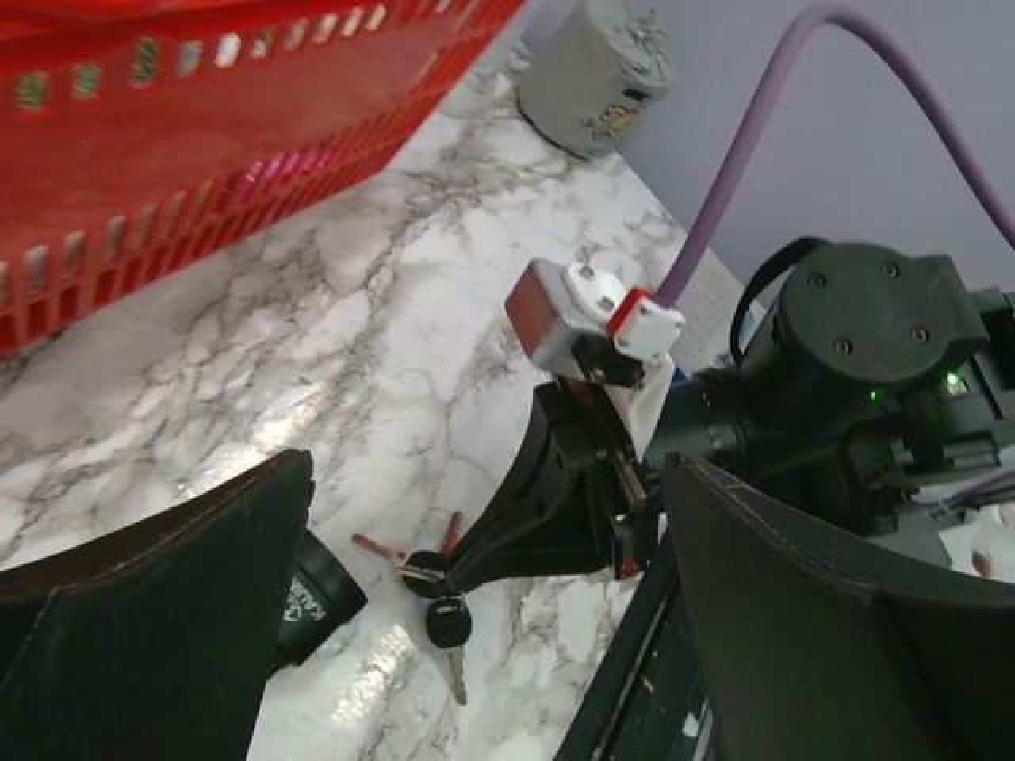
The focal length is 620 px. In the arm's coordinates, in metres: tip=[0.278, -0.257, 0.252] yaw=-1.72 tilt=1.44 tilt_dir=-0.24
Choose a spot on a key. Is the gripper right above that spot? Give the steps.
Key: at (449, 619)
Going straight down, the gripper lands at: (258, 620)
Offset right in the image ≈ 0.097 m
Offset up in the image ≈ 0.007 m
Image right, in the arm's axes = (cos(yaw), sin(yaw)) = (cos(-1.72), sin(-1.72)) = (-0.149, -0.989)
Image up, in the arm's axes = (-sin(yaw), cos(yaw)) = (0.989, -0.149)
Move = offset right · image right + offset up · image up = 0.097 · (-0.149, -0.989) + 0.007 · (0.989, -0.149) = (-0.008, -0.097) m
New position = tip + move = (0.278, -0.257) + (-0.008, -0.097) = (0.270, -0.354) m
Length of the move = √((-0.008)² + (-0.097)²) = 0.097 m
Lined up (within 0.02 m)? 0.097 ≥ 0.02, so no
